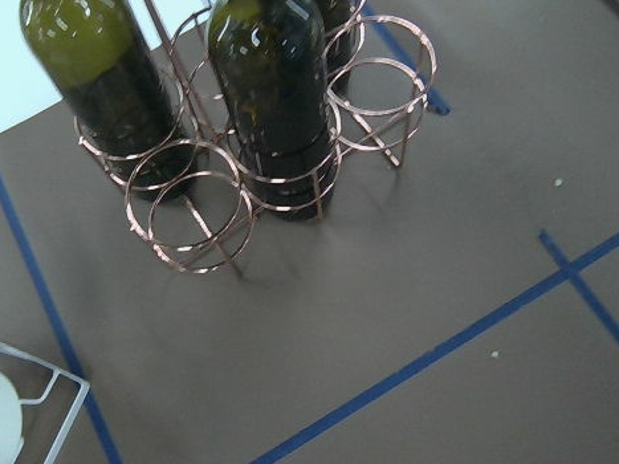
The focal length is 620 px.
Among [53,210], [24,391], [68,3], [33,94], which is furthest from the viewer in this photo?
[33,94]

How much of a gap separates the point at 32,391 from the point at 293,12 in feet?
1.243

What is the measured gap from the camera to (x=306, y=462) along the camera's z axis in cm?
48.8

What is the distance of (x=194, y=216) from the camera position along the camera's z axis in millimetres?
554

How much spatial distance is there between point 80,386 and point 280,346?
0.565ft

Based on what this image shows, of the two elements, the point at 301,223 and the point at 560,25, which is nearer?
the point at 301,223

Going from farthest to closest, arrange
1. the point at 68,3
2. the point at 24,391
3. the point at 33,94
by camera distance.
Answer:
1. the point at 33,94
2. the point at 24,391
3. the point at 68,3

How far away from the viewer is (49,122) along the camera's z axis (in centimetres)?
59.3

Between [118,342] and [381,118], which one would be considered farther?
[381,118]

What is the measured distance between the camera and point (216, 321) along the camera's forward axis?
52.5cm

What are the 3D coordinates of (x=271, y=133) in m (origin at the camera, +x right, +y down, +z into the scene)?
(-0.027, -0.069, 0.427)

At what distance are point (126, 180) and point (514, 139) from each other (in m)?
0.346

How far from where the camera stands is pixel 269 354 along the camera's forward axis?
1.687 feet

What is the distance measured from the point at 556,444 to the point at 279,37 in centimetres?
36.7

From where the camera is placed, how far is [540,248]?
53.3cm

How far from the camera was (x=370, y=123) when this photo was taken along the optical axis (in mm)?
576

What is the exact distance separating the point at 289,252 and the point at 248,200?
58 millimetres

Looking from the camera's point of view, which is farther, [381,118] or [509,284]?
[381,118]

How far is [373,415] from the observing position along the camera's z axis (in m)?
0.497

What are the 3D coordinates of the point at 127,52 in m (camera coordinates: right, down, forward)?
(-0.122, -0.121, 0.407)

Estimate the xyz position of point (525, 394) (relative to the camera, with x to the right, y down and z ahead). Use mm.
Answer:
(169, 128, 497)

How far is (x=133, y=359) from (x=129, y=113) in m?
0.209

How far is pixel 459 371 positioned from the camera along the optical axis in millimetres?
505
